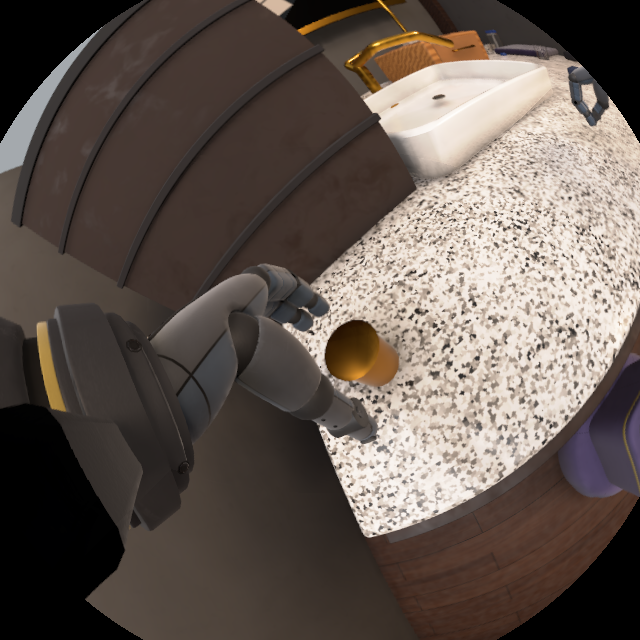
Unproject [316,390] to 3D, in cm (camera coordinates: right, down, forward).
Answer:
(-0.1, 2.8, 8.5)

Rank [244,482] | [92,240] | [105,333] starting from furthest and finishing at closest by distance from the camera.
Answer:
[244,482], [92,240], [105,333]

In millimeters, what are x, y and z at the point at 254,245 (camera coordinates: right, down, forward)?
(-87, -99, 273)

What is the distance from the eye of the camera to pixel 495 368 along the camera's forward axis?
5.81 inches

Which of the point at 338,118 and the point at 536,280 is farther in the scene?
the point at 338,118

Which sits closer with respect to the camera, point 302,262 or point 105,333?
point 105,333

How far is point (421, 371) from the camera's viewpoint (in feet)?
0.636

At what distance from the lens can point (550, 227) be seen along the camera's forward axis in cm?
13.4

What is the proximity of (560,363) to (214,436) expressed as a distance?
36.39 inches

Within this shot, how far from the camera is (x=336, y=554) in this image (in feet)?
1.832

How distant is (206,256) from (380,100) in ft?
2.456

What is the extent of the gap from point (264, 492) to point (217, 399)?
2.904 feet

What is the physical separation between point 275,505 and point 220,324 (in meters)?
0.916

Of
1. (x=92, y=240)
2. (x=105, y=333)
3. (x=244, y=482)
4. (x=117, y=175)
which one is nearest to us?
(x=105, y=333)

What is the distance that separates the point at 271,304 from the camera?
144 mm

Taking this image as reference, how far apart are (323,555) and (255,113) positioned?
1.245 metres

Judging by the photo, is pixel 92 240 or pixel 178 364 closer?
pixel 178 364

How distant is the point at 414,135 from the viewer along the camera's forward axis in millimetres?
210

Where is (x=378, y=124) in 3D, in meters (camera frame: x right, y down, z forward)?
(0.076, -0.255, 0.200)

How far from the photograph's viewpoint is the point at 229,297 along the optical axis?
0.251 feet

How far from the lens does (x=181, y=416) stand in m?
0.041

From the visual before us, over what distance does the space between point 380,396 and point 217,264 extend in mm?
258

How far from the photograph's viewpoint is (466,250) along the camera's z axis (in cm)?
20.4
